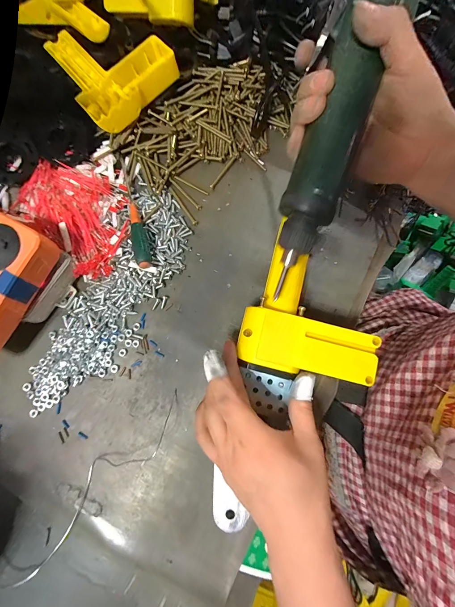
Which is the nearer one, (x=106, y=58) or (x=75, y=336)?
(x=75, y=336)

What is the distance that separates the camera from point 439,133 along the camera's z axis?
0.188 metres

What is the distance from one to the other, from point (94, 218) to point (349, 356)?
282 millimetres

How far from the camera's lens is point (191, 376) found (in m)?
0.261

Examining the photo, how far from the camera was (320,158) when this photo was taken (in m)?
0.190

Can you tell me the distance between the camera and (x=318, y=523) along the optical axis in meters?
0.177

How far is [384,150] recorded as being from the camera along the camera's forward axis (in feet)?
0.661

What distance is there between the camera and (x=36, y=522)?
231 millimetres

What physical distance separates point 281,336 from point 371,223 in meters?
0.187

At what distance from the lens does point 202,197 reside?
0.307m

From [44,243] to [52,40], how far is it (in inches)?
11.46

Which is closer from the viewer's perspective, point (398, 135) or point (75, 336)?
point (398, 135)

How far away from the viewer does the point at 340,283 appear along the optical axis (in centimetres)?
28.7

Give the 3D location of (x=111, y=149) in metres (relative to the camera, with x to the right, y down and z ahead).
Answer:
(-0.135, -0.180, 0.309)

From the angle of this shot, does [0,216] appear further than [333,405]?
No

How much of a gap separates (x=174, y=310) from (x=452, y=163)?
0.263 metres

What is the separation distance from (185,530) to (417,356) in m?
0.251

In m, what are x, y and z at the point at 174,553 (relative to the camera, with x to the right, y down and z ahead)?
(-0.045, 0.214, 0.227)

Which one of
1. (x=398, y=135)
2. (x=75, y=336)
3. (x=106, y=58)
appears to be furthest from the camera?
(x=106, y=58)

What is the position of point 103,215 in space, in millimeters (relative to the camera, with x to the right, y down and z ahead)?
(-135, -96, 287)

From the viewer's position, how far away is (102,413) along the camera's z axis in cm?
25.4

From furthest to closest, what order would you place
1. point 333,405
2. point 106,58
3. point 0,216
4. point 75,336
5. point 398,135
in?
point 106,58 > point 333,405 > point 75,336 > point 0,216 > point 398,135

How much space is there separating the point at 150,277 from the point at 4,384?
0.570 ft
